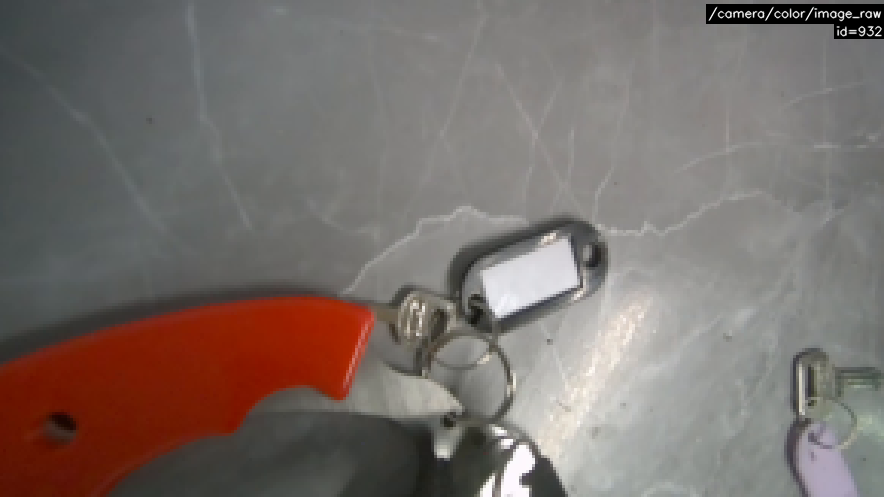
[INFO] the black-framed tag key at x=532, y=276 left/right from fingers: right 0.013 m
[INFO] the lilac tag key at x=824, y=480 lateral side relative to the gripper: right
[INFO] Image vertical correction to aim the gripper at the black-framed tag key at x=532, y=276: up
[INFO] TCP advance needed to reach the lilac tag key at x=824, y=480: 0.036 m
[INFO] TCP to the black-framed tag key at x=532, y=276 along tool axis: 0.037 m
